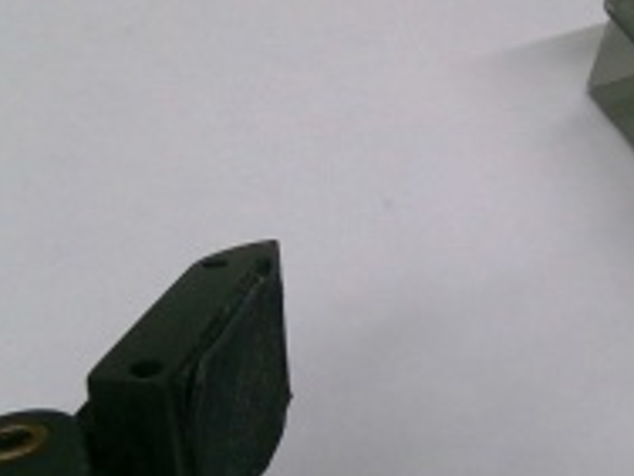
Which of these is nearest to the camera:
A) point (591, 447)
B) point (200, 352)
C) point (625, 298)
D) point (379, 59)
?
point (200, 352)

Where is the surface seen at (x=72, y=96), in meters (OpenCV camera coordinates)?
(-0.069, -0.040, 0.233)

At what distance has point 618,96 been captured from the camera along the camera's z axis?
216mm

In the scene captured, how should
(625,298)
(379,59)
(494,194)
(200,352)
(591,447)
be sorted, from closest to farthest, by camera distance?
1. (200,352)
2. (591,447)
3. (625,298)
4. (494,194)
5. (379,59)

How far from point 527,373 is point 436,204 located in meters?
0.06

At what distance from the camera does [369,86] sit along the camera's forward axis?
23.6 cm

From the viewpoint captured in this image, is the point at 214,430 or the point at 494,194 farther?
the point at 494,194

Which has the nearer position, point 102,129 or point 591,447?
point 591,447

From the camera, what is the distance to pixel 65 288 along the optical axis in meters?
0.20

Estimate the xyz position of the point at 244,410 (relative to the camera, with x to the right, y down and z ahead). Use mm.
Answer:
(-8, 21, 91)

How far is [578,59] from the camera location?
9.55 inches

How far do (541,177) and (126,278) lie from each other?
0.12 metres

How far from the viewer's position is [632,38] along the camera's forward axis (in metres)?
0.20

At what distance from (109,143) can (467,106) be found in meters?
0.10

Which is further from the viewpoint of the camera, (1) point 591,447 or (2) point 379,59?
(2) point 379,59

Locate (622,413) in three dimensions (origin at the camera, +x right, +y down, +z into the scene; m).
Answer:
(0.075, 0.043, 0.168)

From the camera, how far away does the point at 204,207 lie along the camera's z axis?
0.684 feet

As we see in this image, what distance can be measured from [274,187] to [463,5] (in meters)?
0.10

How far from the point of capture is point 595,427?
0.17 m

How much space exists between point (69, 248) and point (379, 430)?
0.304 ft

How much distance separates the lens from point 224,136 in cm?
22.4

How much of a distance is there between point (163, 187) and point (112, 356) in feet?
0.45

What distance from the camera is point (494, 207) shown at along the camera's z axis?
0.21 m
